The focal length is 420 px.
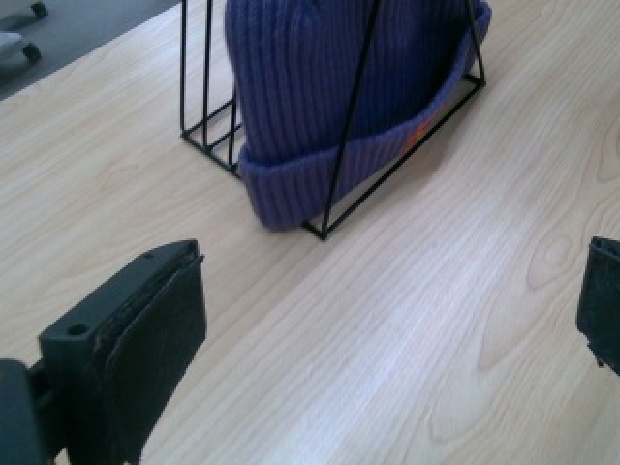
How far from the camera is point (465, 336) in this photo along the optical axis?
8.59 inches

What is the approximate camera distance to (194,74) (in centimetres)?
39.4

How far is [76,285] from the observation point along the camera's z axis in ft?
0.92

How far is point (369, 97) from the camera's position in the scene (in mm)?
254

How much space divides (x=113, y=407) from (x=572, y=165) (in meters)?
0.30

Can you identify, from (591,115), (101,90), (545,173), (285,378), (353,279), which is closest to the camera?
(285,378)

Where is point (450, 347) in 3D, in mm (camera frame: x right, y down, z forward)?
(75, 61, 216)

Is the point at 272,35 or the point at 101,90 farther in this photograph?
the point at 101,90

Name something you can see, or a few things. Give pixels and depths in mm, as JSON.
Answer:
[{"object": "hat", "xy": [322, 88], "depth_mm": 213}]

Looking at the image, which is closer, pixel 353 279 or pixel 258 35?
pixel 258 35

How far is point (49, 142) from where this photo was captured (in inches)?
14.48

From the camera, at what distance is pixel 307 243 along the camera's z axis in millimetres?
269

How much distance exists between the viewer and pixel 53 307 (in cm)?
27.2

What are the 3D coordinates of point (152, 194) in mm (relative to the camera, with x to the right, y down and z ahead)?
(-114, -28, 315)

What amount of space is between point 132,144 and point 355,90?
8.47 inches

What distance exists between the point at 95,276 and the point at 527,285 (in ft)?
0.87

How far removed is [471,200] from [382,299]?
0.09 metres

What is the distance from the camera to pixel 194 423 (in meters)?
0.22
